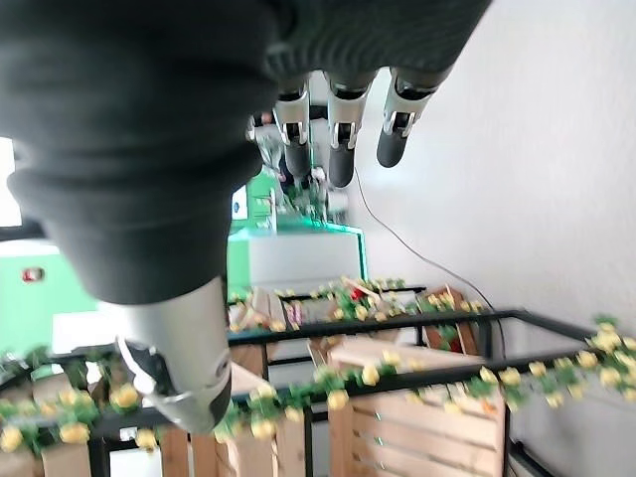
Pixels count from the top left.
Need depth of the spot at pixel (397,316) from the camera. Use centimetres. about 97cm
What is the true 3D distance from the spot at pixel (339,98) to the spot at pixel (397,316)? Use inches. about 36in
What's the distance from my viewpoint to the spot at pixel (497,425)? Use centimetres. about 62cm
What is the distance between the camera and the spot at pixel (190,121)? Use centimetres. about 5cm
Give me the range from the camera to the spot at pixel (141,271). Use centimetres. about 6cm
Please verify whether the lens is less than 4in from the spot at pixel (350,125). no
